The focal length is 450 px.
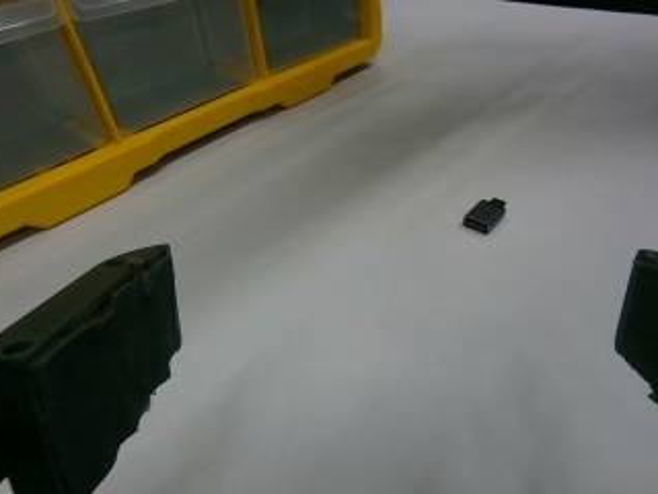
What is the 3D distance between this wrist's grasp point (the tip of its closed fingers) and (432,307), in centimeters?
8.2

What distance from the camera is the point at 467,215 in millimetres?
223

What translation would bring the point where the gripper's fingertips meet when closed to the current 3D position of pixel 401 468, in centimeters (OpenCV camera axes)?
(0.7, 6.2, 2.7)

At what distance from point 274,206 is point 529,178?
150 millimetres

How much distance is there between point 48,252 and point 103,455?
0.209m

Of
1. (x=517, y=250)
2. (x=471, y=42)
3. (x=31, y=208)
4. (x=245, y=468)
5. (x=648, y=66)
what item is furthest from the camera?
(x=471, y=42)

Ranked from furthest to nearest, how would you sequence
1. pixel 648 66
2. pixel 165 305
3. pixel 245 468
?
pixel 648 66 → pixel 245 468 → pixel 165 305

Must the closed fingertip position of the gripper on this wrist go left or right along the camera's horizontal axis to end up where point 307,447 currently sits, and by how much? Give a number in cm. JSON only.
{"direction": "left", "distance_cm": 2.3}

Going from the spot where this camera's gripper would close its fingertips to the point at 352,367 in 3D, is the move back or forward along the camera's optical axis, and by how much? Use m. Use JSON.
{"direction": "forward", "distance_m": 0.057}

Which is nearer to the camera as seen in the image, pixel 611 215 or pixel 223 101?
pixel 611 215

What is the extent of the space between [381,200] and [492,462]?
0.149 meters

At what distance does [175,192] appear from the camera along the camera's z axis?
278 mm

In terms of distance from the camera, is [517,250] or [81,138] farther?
[81,138]

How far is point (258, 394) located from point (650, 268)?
0.435 feet

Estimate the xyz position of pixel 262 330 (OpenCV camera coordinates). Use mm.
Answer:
(-27, 35, 189)

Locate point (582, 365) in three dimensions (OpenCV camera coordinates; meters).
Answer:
(0.095, 0.044, 0.160)

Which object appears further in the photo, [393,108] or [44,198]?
[393,108]

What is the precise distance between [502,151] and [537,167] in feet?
0.087

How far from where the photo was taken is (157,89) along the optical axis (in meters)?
0.290

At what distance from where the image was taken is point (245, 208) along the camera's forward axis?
25.7 centimetres

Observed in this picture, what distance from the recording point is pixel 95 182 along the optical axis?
0.269 metres

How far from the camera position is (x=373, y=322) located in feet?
0.609

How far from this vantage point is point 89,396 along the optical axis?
6.8cm

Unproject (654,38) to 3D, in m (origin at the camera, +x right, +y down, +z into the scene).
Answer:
(0.323, -0.207, 0.419)

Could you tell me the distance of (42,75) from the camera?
24.1 cm

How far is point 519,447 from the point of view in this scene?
5.51 inches

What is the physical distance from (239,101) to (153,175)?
0.082m
